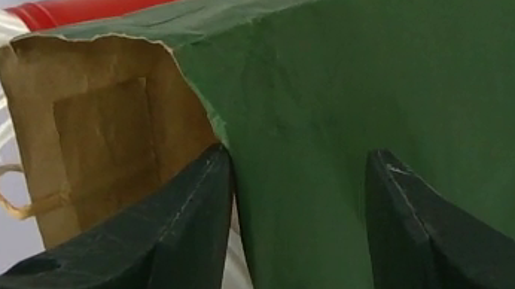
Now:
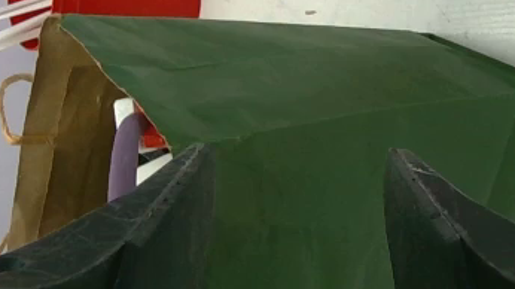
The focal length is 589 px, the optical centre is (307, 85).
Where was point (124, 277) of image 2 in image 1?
on the gripper
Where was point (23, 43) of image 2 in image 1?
hidden
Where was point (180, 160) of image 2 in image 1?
on the gripper
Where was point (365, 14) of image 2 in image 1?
out of view
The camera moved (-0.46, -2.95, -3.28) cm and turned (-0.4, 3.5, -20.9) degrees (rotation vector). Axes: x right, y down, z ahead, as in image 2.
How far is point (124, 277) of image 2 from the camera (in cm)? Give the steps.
Same point in image 1: it moves with the camera, so can't triangulate
Depth ≈ 7.5 cm
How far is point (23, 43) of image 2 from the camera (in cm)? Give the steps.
Same point in image 1: hidden, so can't triangulate
Depth ≈ 54.0 cm
